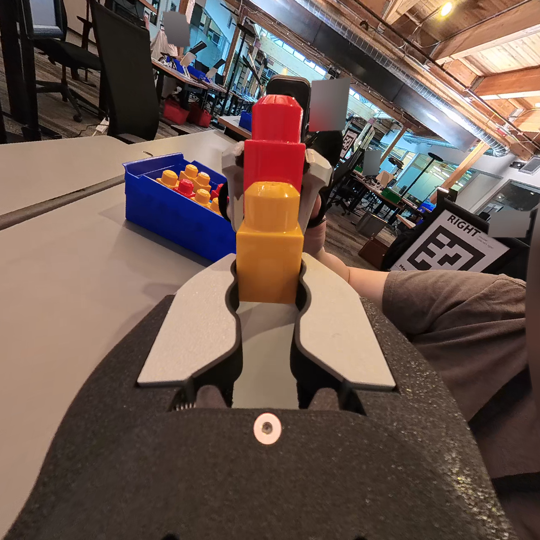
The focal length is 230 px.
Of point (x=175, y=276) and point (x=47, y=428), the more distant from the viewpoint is point (x=175, y=276).
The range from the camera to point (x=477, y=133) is 4.82 m.
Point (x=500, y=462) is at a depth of 0.26 m.
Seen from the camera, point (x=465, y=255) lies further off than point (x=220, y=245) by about 0.26 m.
